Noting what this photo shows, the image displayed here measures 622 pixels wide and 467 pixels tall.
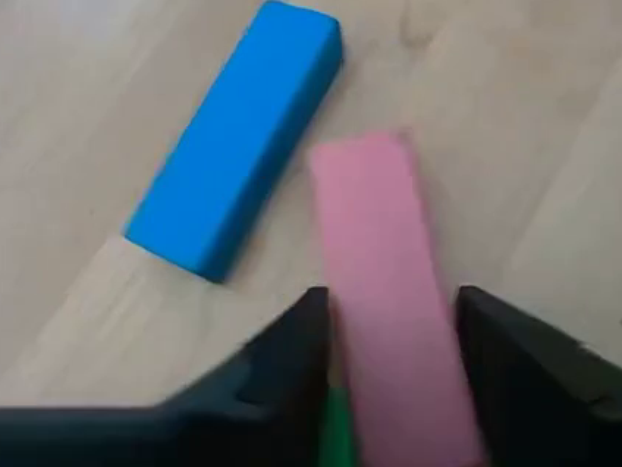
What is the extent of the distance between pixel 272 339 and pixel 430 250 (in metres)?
0.034

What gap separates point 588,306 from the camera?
0.279ft

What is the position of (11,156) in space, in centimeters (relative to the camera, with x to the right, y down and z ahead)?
(-7.4, -1.9, 12.3)

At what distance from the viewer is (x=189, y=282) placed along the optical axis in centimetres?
10.2

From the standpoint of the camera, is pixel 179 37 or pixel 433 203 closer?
pixel 433 203

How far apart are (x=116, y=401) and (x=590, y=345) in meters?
0.094

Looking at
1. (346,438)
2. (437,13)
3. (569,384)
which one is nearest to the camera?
(569,384)

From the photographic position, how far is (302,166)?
3.99 inches

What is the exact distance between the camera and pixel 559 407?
62 millimetres

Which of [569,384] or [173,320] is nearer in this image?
[569,384]

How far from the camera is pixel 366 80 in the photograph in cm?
10.6

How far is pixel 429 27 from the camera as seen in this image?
4.20 inches

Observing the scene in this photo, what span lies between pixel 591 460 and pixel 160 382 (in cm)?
7.9

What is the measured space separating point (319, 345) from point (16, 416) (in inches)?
2.03

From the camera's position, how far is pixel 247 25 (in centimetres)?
11.7

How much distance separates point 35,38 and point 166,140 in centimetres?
5.2

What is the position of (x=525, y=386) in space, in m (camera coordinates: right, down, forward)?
(0.033, 0.024, 0.071)

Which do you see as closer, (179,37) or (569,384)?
(569,384)

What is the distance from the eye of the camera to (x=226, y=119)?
10.3 cm

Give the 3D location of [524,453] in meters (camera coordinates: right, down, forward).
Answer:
(0.034, 0.035, 0.072)

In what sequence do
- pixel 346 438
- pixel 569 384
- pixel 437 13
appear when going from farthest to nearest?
pixel 437 13, pixel 346 438, pixel 569 384

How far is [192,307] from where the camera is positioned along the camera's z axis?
4.01 inches

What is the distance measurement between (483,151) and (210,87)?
0.200ft
